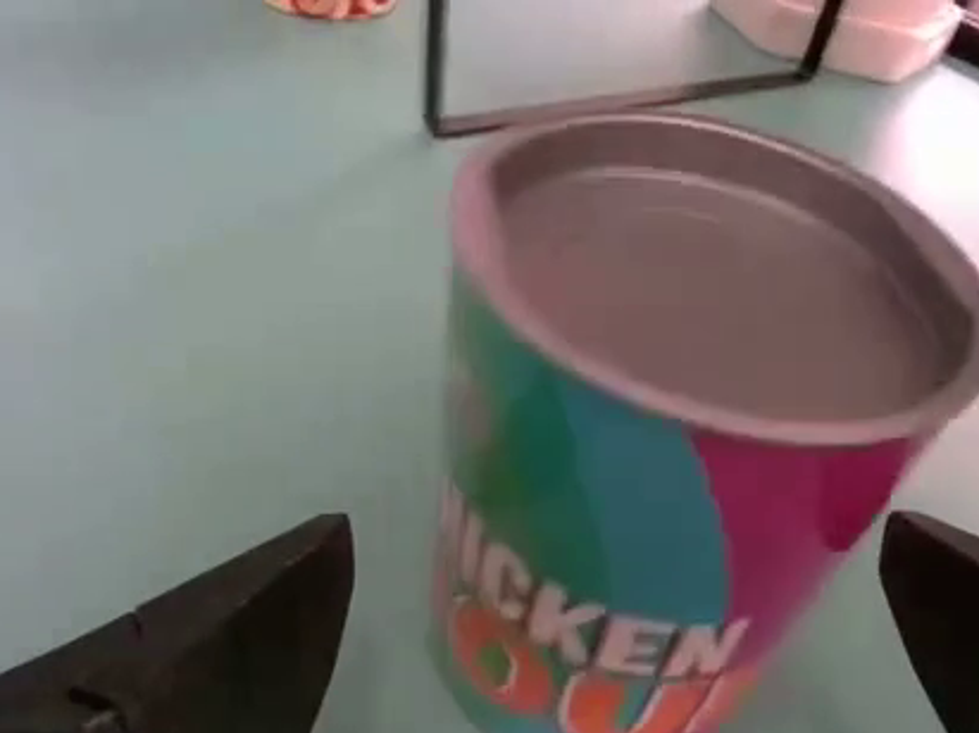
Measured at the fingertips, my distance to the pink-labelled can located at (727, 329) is 3cm.
